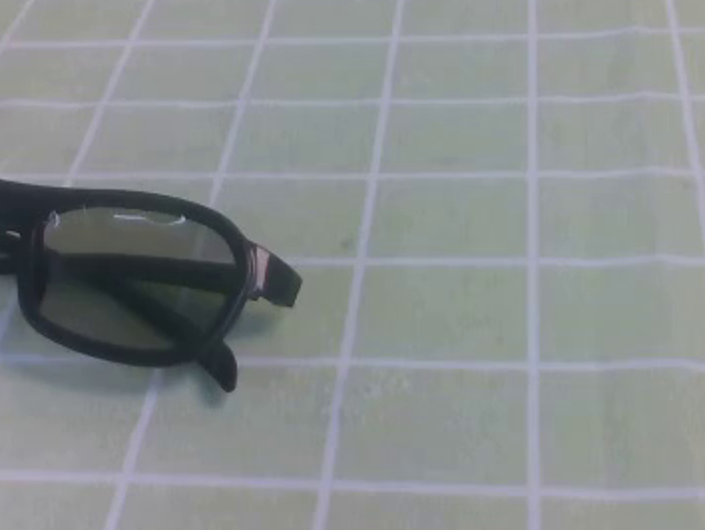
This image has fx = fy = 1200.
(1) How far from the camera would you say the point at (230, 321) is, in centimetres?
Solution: Around 32.2 cm.
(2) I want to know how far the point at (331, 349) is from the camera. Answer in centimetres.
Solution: Close to 32.4 cm.
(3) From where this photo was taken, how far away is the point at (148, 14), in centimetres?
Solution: Roughly 46.6 cm.
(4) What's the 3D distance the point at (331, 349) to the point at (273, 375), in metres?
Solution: I'd say 0.017 m.
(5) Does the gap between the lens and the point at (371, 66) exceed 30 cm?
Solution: yes
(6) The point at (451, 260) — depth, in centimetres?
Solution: I'd say 34.9 cm.
